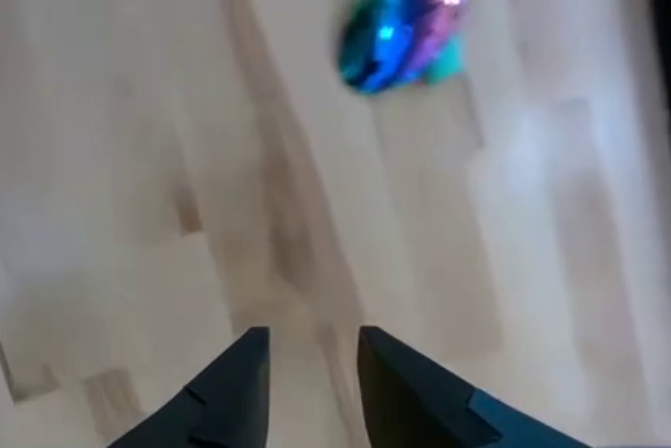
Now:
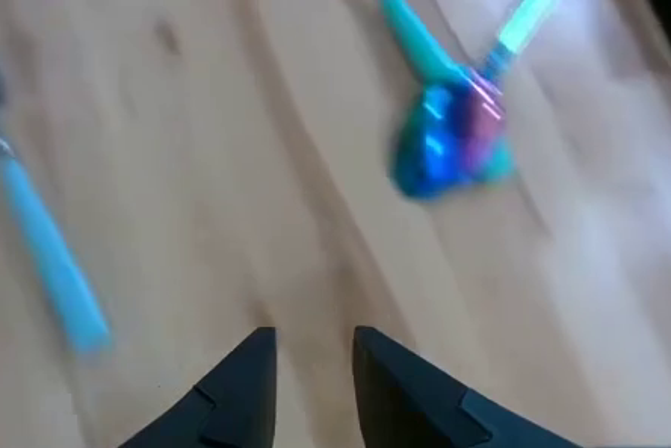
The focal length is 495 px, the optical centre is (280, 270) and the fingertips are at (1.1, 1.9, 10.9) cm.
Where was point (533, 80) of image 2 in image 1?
out of view
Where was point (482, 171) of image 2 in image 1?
[430, 69]
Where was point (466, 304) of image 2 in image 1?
[394, 206]
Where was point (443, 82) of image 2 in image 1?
out of view
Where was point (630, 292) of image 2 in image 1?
[546, 204]
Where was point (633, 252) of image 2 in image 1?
[557, 163]
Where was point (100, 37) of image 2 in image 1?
out of view
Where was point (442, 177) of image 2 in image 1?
[389, 73]
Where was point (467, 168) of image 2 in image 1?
[416, 65]
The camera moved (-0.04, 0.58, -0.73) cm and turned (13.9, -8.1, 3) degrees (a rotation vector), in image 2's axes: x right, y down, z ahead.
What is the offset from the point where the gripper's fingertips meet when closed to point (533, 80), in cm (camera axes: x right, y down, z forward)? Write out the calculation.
Same point in image 1: out of view, so can't triangulate
Depth ≈ 26.3 cm
Right of the camera ≈ 13.6 cm
Down from the camera ≈ -10.2 cm
From the fingertips = (right, down, depth) - fingertips = (13.6, -10.2, 26.3) - (1.1, 1.9, 10.9) = (12.5, -12.1, 15.4) cm
If I closed now, would that point be between the fingertips? no
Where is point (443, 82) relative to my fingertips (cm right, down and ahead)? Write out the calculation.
Same point in image 1: out of view, so can't triangulate
Depth ≈ 24.1 cm
Right of the camera = (x - centre x) × depth / focal length = (443 - 280) × 24.1 / 495 = 7.9 cm
Down from the camera = (y - centre y) × depth / focal length = (82 - 270) × 24.1 / 495 = -9.2 cm
From the fingertips = (right, down, depth) - fingertips = (7.9, -9.2, 24.1) - (1.1, 1.9, 10.9) = (6.8, -11.1, 13.2) cm
If I closed now, would that point be between the fingertips? no
